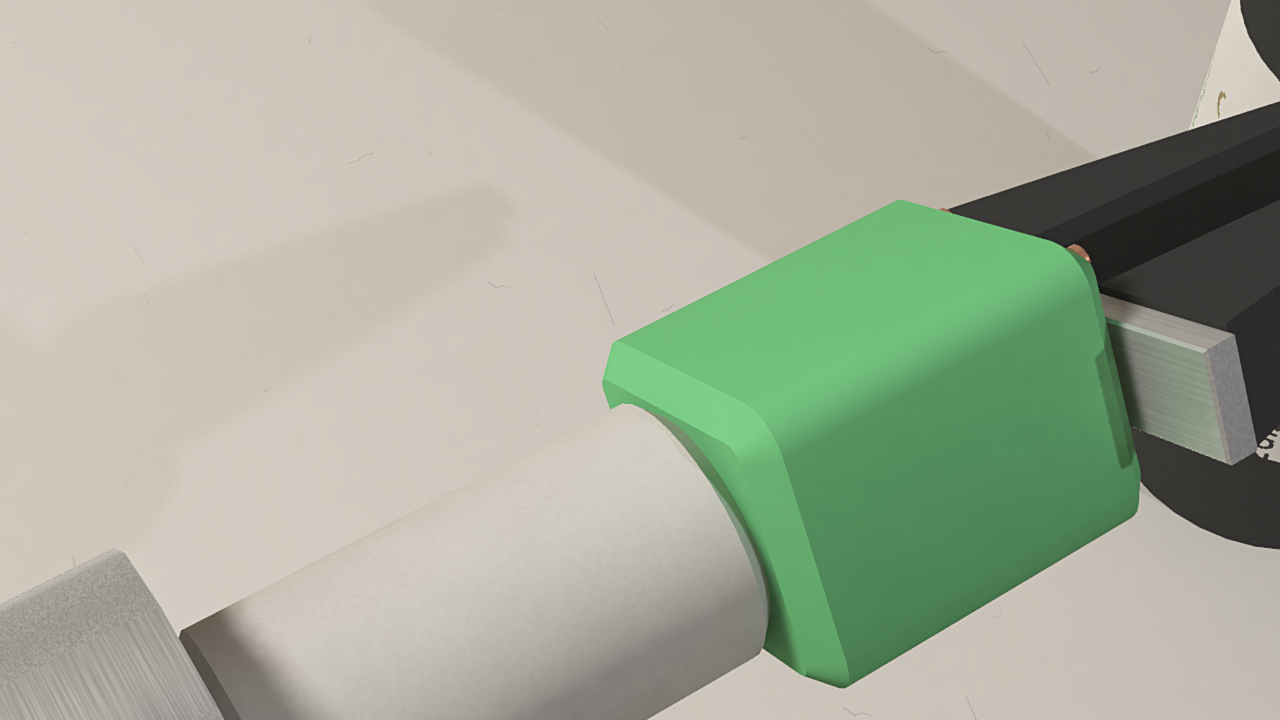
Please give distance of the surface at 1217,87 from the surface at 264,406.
27 cm
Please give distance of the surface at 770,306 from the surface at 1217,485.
26 cm
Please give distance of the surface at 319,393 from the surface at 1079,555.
22 cm
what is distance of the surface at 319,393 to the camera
57 cm
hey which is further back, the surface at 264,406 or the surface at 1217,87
the surface at 264,406
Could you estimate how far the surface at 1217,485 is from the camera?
53 cm
